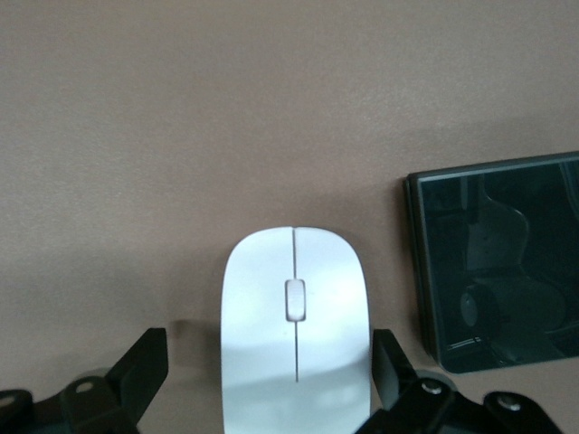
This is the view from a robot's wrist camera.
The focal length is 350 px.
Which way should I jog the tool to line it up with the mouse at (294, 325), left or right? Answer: right
